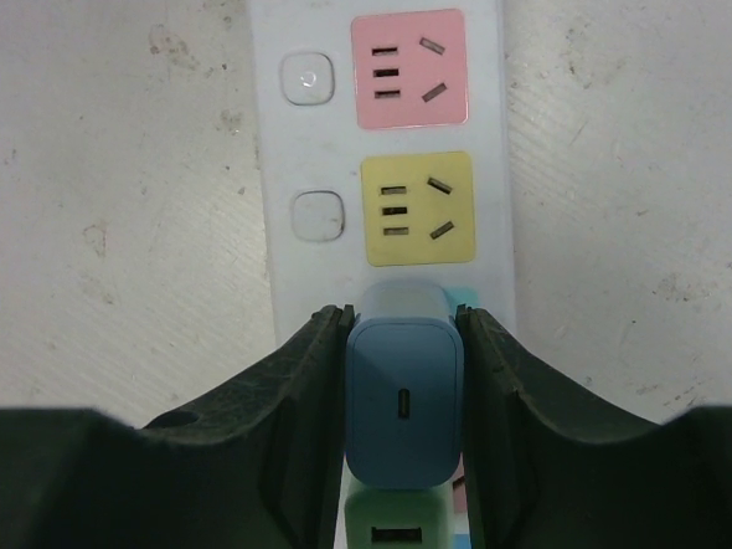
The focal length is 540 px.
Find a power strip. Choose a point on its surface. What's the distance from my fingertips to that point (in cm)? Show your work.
Where the fingertips would meet: at (403, 316), depth ≈ 14.9 cm
Power strip: at (376, 24), depth ≈ 16.2 cm
Forward = object depth - fingertip depth = 16.2 - 14.9 = 1.3 cm
Right of the fingertips ≈ -0.8 cm
Down from the fingertips ≈ -8.6 cm
Straight-line distance = √(forward² + right² + down²) = √(1.3² + (-0.8)² + (-8.6)²) = 8.7 cm
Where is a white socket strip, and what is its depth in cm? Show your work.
Location: (307, 3)
Edges: (259, 148), (505, 132)
Apparent size = √((505 - 259)² + (148 - 132)²) = 247 px
Physical size ≈ 7.7 cm
Distance from the camera = focal length · physical size / apparent size = 540 · 7.7 / 247 = 16.8 cm
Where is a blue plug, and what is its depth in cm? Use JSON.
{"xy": [405, 357], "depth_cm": 12.2}
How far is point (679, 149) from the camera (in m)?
0.186
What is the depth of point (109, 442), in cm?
3.8
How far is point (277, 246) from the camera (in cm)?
17.5
